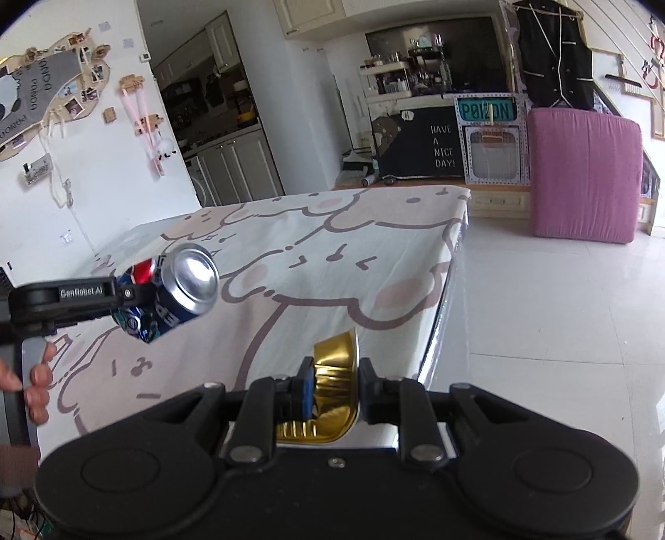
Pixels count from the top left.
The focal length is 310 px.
What's the z-distance of the open floor seen at [561, 332] from the camera?
1.03 meters
Which is nearer to the camera, would you say: the small gold foil cup seen at [337, 382] or the bed seen at [333, 258]?
The small gold foil cup
Could you figure out which of point [219, 204] and point [279, 153] is farther away?
Point [219, 204]
Which has the larger distance to the camera, point [554, 236] or point [188, 69]?
Point [188, 69]
